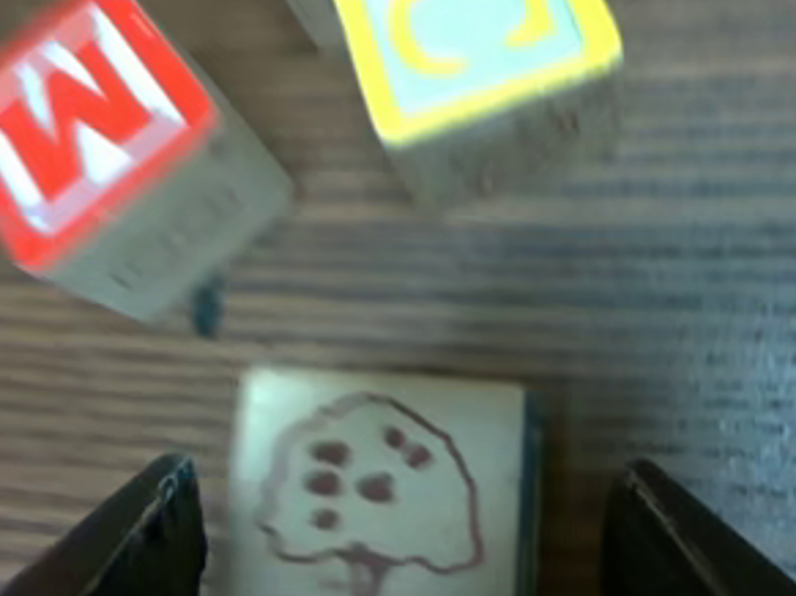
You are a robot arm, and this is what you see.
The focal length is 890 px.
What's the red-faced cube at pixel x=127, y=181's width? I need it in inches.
1.2 in
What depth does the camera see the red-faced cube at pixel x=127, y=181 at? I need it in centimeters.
10.5 cm
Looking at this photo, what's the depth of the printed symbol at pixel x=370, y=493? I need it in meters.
0.088 m
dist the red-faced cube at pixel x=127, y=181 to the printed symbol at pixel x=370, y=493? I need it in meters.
0.046 m
